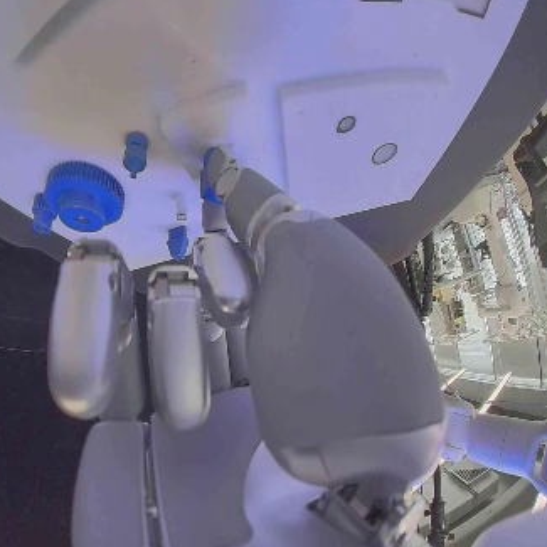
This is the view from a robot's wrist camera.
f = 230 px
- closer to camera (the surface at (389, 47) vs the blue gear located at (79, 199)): surface at (389, 47)
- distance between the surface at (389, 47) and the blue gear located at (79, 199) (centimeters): 20
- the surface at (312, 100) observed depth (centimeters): 11
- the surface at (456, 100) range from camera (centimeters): 11
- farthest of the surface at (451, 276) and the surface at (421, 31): surface at (451, 276)
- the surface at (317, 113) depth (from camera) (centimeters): 12
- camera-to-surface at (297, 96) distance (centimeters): 11
